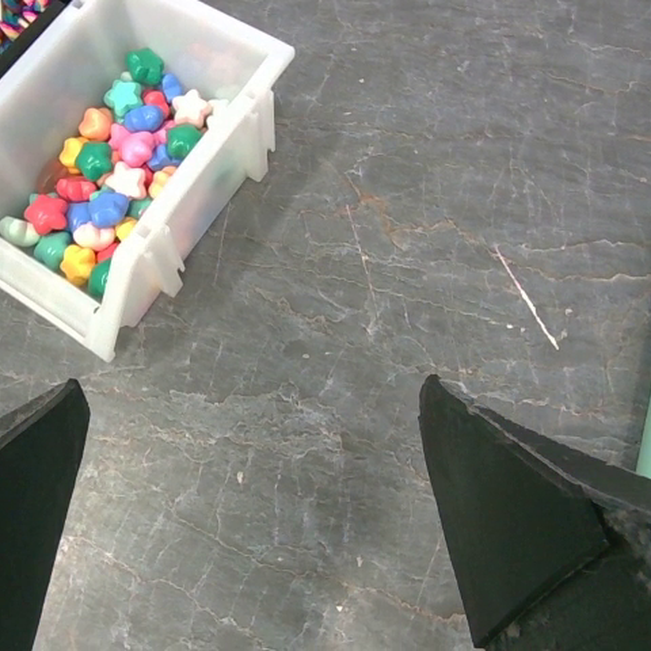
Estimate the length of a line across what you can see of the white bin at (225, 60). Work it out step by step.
Physical span ~ 12.9 cm
Edges: (11, 68), (213, 219)
Span in pixels = sqrt((213 - 11)**2 + (219 - 68)**2) = 252 px
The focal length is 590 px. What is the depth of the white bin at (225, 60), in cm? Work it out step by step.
Distance from the camera = focal length * physical span / span in pixels = 590 * 12.9 / 252 = 30.2 cm
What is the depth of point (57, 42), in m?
0.307
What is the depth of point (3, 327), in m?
0.341
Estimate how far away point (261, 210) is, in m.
0.356
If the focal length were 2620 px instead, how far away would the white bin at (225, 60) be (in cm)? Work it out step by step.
Distance from the camera = focal length * physical span / span in pixels = 2620 * 12.9 / 252 = 134.1 cm
